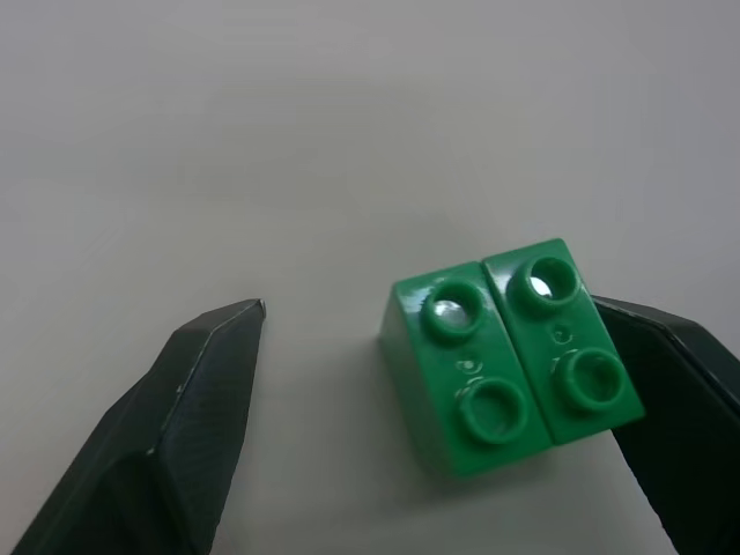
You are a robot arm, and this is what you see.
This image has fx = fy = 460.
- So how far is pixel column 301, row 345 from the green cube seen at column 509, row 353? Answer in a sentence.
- The distance separating pixel column 301, row 345 and the green cube seen at column 509, row 353 is roughly 4.5 centimetres.
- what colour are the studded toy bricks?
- Green.
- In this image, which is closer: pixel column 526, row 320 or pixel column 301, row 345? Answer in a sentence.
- Depth-wise, of pixel column 526, row 320 and pixel column 301, row 345, the nearer is pixel column 526, row 320.
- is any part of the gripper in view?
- Yes, it is.
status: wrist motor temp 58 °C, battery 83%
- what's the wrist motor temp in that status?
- The wrist motor temp is 58 °C.
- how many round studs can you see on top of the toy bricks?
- There are four studs visible.
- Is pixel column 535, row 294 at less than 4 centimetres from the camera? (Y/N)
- N
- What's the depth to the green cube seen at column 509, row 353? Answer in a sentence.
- The photo places the green cube seen at column 509, row 353 at a depth of 7.5 centimetres.
